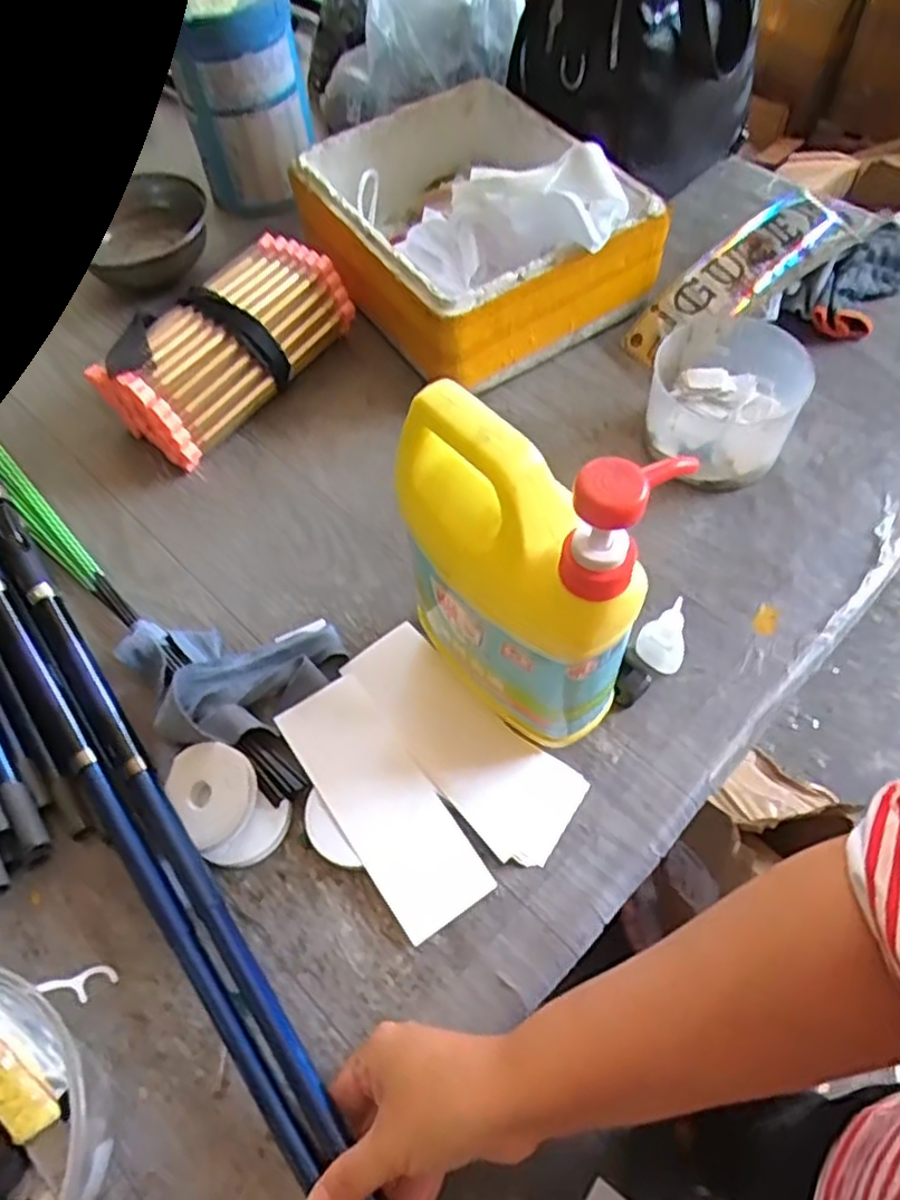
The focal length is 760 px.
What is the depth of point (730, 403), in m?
0.575
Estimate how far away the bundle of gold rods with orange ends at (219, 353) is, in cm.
66.7
